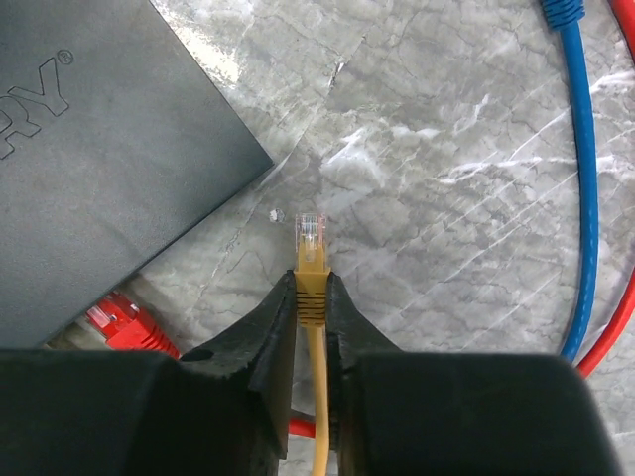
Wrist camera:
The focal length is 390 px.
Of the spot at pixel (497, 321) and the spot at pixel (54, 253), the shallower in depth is the spot at pixel (54, 253).
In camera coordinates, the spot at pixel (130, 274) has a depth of 117 millimetres.
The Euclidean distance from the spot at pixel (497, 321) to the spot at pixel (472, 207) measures 56 millimetres.
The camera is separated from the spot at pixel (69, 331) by 140 millimetres.
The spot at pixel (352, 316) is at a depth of 101 millimetres.
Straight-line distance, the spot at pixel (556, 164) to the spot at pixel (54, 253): 186 millimetres.
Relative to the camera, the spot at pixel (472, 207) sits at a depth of 160 millimetres.
